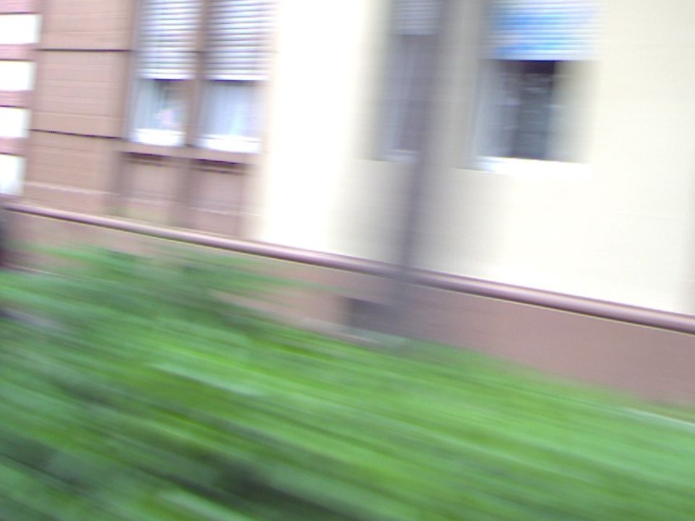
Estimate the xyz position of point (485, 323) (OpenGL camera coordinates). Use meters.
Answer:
(1.08, -0.47, -6.46)

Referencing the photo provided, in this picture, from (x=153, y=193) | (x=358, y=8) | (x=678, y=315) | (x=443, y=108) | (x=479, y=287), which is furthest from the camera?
(x=153, y=193)

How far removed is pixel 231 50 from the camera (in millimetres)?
8462

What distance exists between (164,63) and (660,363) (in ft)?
19.5

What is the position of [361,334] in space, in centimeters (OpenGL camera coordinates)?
(13, -62, -736)

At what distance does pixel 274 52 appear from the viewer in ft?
25.8

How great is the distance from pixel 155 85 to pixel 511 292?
4886mm

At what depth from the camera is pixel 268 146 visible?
7.90m

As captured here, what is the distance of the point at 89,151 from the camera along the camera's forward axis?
9374 mm

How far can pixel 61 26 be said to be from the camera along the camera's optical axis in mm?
9714

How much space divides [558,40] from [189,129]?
12.8 feet

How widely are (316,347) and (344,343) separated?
25 centimetres

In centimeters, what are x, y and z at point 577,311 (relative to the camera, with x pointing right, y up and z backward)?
(169, -36, -606)

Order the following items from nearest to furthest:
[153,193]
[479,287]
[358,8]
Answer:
[479,287]
[358,8]
[153,193]

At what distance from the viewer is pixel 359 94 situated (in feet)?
24.0

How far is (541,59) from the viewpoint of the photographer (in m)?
6.49

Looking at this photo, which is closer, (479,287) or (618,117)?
(618,117)

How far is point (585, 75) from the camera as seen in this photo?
6.11 metres

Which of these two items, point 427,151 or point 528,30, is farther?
point 528,30

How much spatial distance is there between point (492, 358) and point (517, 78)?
2267 mm

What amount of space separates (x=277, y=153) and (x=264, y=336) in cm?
166

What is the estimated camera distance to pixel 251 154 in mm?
7959

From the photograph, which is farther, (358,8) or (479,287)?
(358,8)
